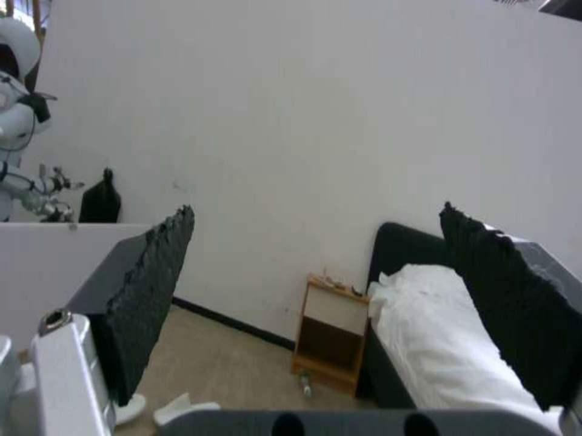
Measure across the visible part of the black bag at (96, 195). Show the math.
Actual size ≈ 27.2 cm
Edge pixels: (83, 193), (120, 199)
Apparent size = √((120 − 83)² + (199 − 193)²) = 37 px
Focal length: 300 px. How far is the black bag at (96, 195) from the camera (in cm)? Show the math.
Depth = focal length × actual size ÷ apparent size = 300 × 27.2 ÷ 37 = 220.5 cm
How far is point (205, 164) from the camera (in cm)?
217.7
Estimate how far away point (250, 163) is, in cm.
214.5
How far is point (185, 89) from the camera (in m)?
2.17
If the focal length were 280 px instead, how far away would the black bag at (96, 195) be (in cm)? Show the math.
Depth = focal length × actual size ÷ apparent size = 280 × 27.2 ÷ 37 = 205.8 cm
